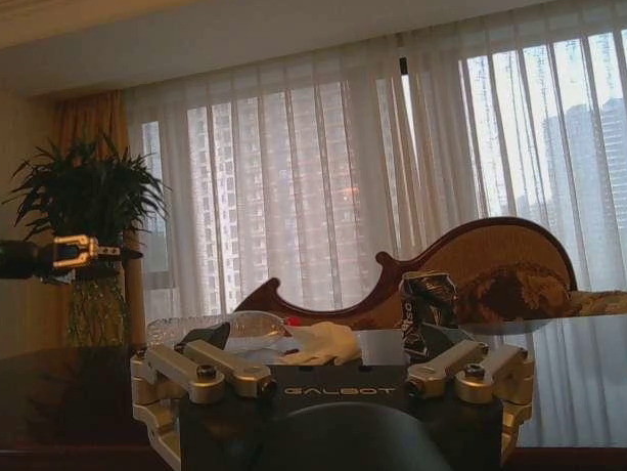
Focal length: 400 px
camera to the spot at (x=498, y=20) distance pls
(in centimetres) about 249.9 centimetres
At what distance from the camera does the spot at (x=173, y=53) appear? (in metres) about 2.312 metres
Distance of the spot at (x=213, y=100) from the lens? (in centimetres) about 279.6 centimetres
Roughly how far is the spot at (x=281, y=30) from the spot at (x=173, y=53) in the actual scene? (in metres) about 0.662 metres
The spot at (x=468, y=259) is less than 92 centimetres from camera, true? nope
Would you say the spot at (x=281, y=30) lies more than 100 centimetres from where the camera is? yep
